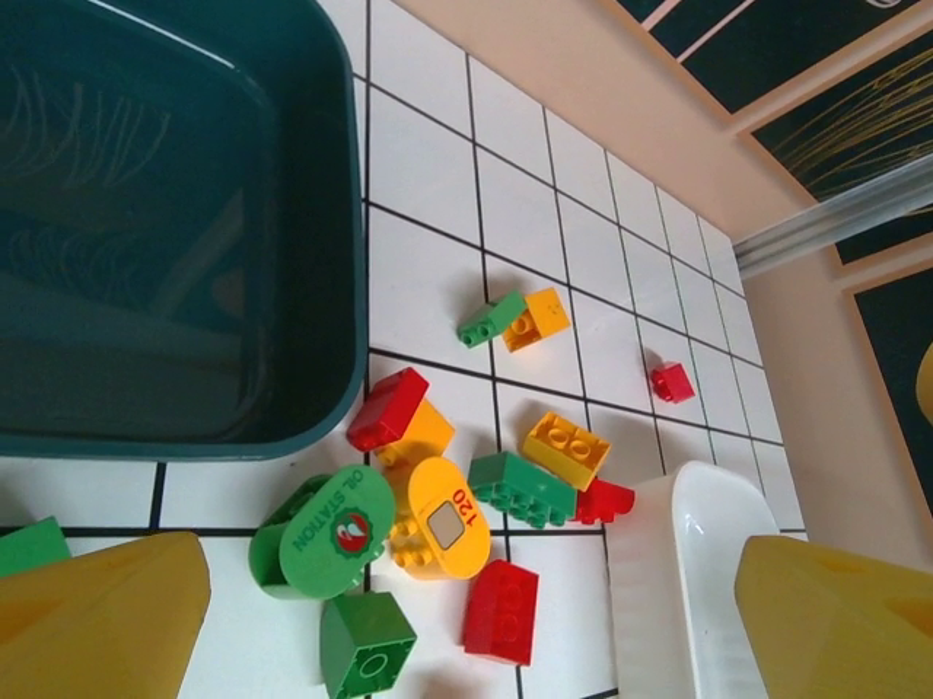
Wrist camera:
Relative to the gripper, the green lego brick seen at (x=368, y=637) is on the left.
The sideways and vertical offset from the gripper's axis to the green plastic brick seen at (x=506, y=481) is 2.2 cm to the right and 13.7 cm down.
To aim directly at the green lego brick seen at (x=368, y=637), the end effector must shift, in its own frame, down.
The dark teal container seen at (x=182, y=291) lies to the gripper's left.
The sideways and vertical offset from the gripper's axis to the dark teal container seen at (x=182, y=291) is 13.2 cm to the left and 2.0 cm down.
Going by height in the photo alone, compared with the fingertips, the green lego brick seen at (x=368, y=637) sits lower.
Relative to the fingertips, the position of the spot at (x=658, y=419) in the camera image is higher.
